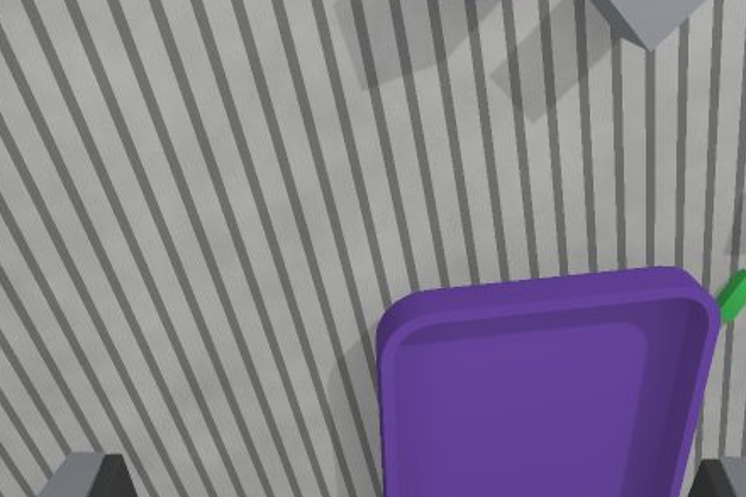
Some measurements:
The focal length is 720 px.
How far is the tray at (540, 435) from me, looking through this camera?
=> roughly 0.518 meters
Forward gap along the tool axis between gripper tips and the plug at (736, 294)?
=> roughly 0.313 meters
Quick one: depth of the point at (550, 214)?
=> roughly 0.432 meters
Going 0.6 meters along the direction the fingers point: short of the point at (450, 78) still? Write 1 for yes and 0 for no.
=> 0
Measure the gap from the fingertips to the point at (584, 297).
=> roughly 0.359 meters
